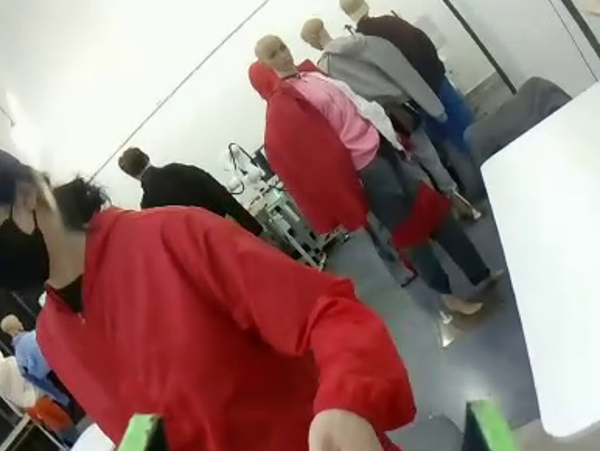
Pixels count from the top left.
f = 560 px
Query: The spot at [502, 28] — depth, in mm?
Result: 3516 mm
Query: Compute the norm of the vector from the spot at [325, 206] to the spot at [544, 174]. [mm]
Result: 1296 mm
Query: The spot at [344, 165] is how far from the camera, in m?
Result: 2.491 m
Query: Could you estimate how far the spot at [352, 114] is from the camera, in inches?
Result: 98.9 in
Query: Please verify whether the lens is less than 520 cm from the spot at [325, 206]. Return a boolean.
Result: true
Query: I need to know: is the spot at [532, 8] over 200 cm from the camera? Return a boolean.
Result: true
